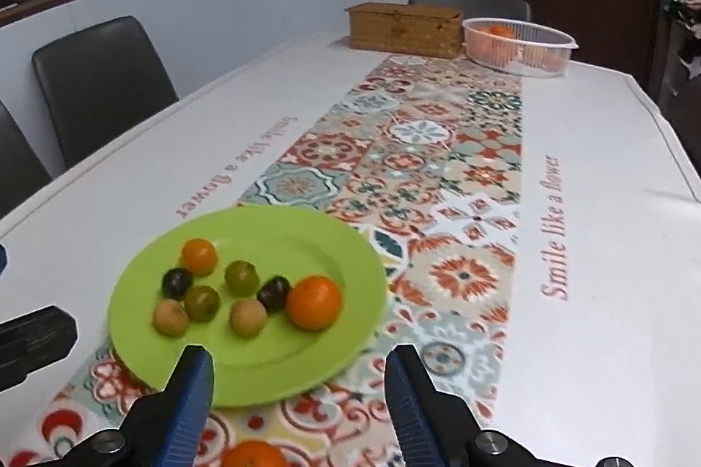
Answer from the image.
In the real world, how wide is the green plate? (in centimetres) No need to be exact. Just the number.
22
From the camera's point of view, which is nearer: the patterned table runner or the green plate?
green plate
